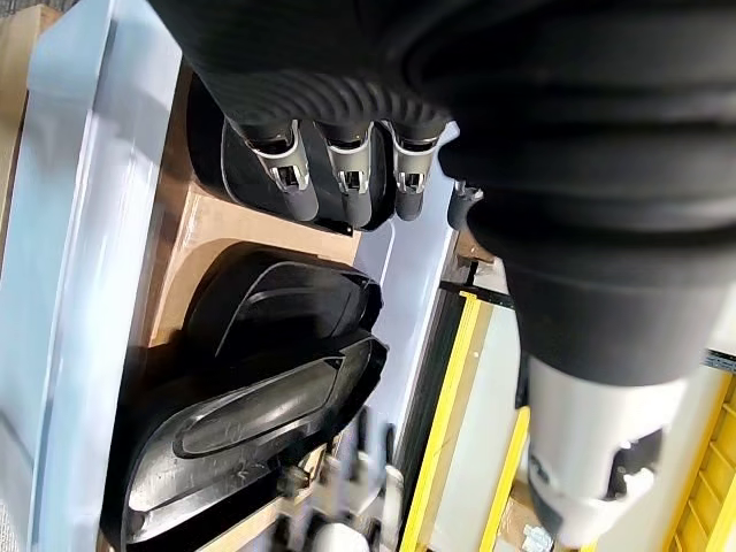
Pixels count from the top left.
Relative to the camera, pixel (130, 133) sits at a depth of 15.6 centimeters.
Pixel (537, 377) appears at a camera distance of 6.7 centimeters.
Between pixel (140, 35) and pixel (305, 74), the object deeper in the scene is pixel (140, 35).
